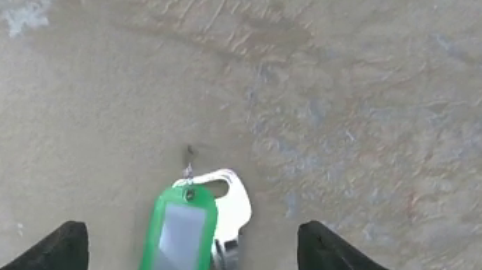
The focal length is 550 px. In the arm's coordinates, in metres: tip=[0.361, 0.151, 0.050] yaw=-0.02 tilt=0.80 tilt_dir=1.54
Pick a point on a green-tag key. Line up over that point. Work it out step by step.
Green-tag key: at (177, 262)
Spot straight below the gripper: (193, 214)
Error right in the picture ≈ -0.006 m
Error up in the picture ≈ -0.015 m
Picture right, in the arm's axes = (cos(yaw), sin(yaw)) = (cos(-0.02), sin(-0.02)) = (1.000, -0.020)
Picture up, in the arm's axes = (-sin(yaw), cos(yaw)) = (0.020, 1.000)
Move = error right × picture right + error up × picture up = -0.006 × (1.000, -0.020) + (-0.015) × (0.020, 1.000) = (-0.006, -0.015) m
Goal = tip + move = (0.361, 0.151) + (-0.006, -0.015) = (0.355, 0.136) m
Distance to move = √((-0.006)² + (-0.015)²) = 0.016 m
Lined up before moving (within 0.02 m)? 0.016 < 0.02, so yes
